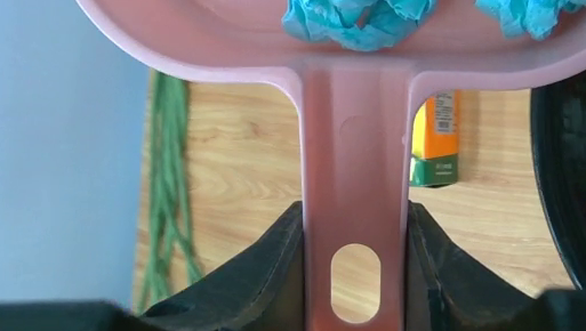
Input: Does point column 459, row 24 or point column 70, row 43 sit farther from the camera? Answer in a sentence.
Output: Of point column 459, row 24 and point column 70, row 43, the one farther from the camera is point column 70, row 43.
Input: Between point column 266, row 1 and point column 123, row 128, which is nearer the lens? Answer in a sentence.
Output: Between point column 123, row 128 and point column 266, row 1, the lens is nearest to point column 266, row 1.
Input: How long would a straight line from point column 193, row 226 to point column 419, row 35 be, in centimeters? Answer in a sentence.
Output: The 3D distance between point column 193, row 226 and point column 419, row 35 comes to 69.5 cm.
